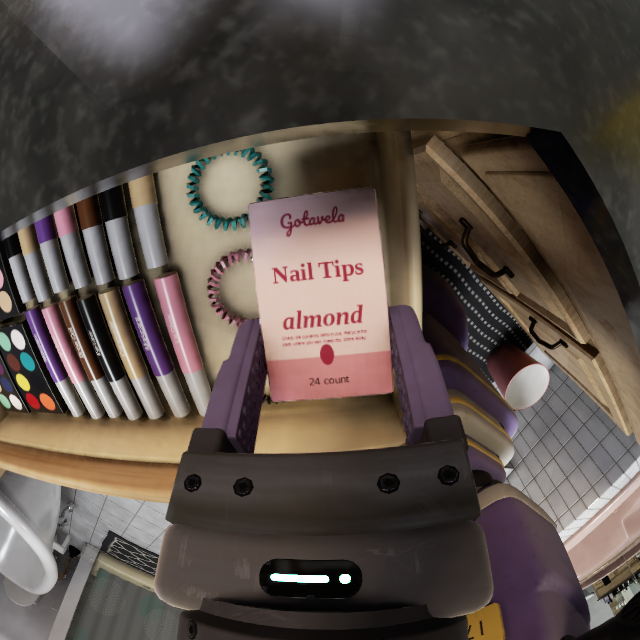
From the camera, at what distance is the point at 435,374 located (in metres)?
0.092

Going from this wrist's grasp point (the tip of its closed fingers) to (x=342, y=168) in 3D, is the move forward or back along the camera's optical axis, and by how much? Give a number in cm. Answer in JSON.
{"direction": "forward", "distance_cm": 5.5}

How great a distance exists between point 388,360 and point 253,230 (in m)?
0.072

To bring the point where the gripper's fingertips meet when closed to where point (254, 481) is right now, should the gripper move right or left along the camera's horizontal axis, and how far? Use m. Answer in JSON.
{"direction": "left", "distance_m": 0.017}

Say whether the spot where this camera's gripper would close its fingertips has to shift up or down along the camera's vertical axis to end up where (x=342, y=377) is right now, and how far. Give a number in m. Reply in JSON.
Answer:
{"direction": "down", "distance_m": 0.019}

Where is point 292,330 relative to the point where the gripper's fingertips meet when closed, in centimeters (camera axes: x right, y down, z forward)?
(-1.3, 0.1, -1.0)

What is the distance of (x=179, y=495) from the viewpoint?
6.1 cm

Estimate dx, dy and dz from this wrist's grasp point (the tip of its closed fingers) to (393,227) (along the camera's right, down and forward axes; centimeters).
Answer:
(4.1, -5.8, 4.8)

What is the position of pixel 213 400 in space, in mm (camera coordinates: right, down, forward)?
(-34, 26, 96)

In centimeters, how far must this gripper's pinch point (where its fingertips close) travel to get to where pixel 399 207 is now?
7.8

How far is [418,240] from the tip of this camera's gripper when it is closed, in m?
0.069

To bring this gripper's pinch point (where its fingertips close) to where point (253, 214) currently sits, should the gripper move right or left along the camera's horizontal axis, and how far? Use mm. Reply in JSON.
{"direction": "left", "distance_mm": 28}

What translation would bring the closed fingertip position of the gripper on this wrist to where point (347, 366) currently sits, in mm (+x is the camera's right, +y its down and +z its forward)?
(8, 15, -10)

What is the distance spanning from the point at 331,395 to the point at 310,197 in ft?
0.251

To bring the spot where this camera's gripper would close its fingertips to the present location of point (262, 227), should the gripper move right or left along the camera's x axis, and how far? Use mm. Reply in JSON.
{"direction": "left", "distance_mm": 25}

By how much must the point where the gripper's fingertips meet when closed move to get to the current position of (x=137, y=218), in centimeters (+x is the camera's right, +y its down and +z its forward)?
(-12.3, -7.0, 4.8)

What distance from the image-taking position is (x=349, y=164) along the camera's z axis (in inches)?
7.27

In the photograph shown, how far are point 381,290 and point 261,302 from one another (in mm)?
45

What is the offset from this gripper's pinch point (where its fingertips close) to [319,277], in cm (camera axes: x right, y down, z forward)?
(-0.3, -1.9, -1.4)

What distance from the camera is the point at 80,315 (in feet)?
0.697
